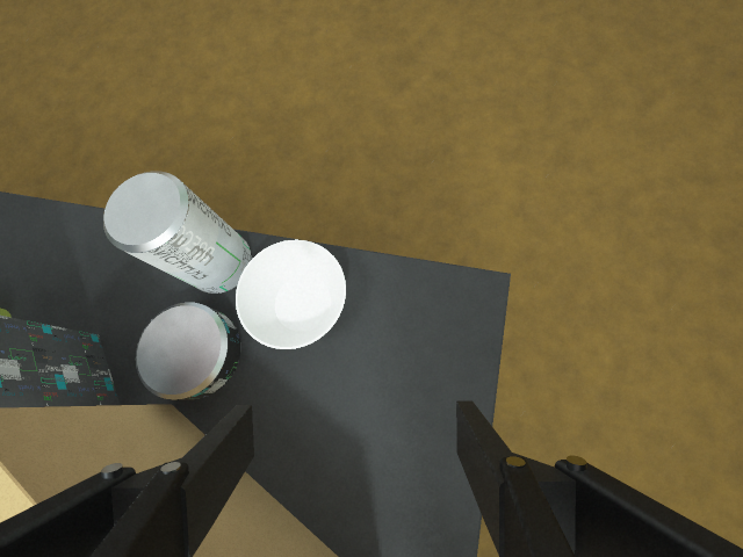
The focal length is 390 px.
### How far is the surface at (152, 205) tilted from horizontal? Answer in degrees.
0

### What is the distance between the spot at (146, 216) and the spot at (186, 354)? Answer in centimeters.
12.4

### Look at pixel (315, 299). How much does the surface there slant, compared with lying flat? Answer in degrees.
0

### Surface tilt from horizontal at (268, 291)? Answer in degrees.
61

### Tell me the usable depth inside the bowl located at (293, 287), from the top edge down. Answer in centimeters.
3.9

